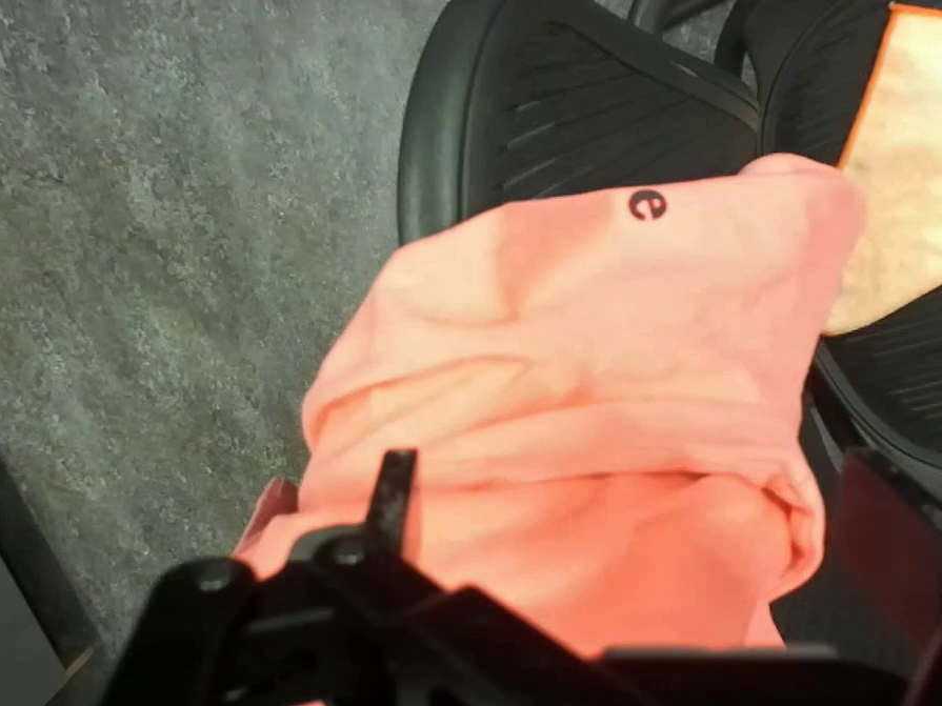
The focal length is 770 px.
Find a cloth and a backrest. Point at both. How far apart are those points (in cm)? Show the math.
Cloth: at (576, 345), depth ~ 21.8 cm
Backrest: at (557, 108), depth ~ 26.6 cm
Difference across the image ~ 8.4 cm
Depth difference = 26.6 - 21.8 = 4.8 cm
Total distance = sqrt(difference across the image**2 + depth difference**2) = sqrt(8.4**2 + 4.8**2) = 9.7 cm
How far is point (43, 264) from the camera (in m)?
1.351
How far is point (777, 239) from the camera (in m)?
0.264
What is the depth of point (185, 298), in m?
1.323
